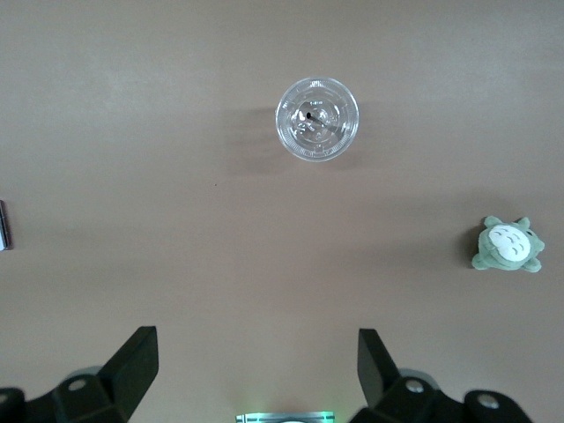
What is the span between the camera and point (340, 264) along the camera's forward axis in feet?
1.98

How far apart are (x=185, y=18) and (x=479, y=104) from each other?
47.5 centimetres

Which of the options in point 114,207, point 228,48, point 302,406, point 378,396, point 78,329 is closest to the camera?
point 378,396

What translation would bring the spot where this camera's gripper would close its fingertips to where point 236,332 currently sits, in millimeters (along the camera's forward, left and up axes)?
(473, 78, -164)

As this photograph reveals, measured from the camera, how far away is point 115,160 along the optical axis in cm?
55.6

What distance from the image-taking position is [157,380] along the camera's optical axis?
0.66 meters

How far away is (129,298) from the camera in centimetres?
61.7

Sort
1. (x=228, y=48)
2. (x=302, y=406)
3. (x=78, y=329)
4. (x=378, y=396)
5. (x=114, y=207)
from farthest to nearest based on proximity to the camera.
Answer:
(x=302, y=406), (x=78, y=329), (x=114, y=207), (x=228, y=48), (x=378, y=396)

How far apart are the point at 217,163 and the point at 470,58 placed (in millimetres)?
428

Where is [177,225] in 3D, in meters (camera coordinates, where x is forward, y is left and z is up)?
(0.584, 0.183, -0.021)

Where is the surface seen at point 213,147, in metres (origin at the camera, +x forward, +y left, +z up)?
(0.552, 0.114, 0.106)

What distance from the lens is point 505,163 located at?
0.56 meters

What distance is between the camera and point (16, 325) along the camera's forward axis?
629 millimetres

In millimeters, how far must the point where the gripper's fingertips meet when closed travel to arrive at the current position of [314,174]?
424

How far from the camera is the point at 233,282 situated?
611 mm

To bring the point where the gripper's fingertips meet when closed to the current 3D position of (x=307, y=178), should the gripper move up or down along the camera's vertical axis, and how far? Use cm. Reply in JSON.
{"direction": "up", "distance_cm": 11.7}

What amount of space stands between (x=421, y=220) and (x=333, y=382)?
35.8 cm

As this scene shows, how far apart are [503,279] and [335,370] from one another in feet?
1.16

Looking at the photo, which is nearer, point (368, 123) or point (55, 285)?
point (368, 123)

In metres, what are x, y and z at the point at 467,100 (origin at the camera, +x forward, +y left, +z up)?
(0.537, -0.291, 0.178)

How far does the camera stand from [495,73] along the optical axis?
52.7 centimetres

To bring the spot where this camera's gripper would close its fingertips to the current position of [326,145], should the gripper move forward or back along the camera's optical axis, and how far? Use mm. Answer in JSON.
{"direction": "forward", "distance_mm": 248}

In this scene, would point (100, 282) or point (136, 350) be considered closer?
point (136, 350)

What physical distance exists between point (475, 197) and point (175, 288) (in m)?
0.55

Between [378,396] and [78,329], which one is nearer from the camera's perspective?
[378,396]

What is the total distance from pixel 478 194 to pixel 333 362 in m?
0.41

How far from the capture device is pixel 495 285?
616 mm
